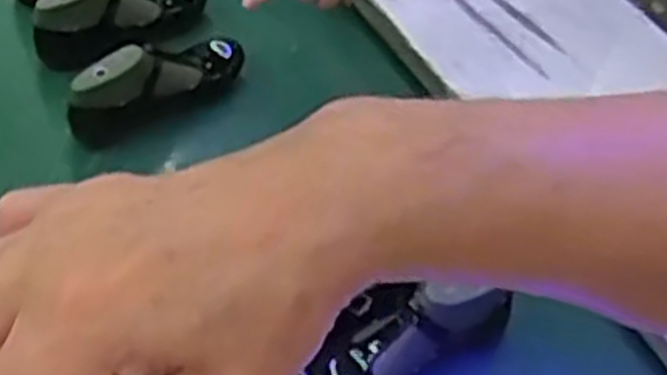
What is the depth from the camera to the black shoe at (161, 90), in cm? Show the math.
Edge pixels: (67, 116), (241, 45)
True size parallel to the image plane ≈ 19.9 cm
Size in the image = √((241 − 67)² + (116 − 45)²) = 188 px
Focal length ≈ 970 px
Depth = focal length × true size ÷ size in the image = 970 × 19.9 ÷ 188 = 102.7 cm
